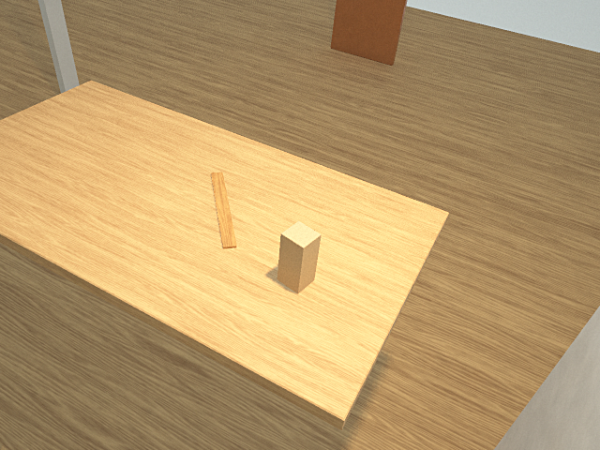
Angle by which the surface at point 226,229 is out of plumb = 89 degrees
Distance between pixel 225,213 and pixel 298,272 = 23.9 cm
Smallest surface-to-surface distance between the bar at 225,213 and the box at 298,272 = 10.4 cm
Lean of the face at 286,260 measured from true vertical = 0 degrees
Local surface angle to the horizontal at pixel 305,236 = 0 degrees
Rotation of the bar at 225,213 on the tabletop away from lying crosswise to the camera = 77 degrees
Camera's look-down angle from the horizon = 40 degrees
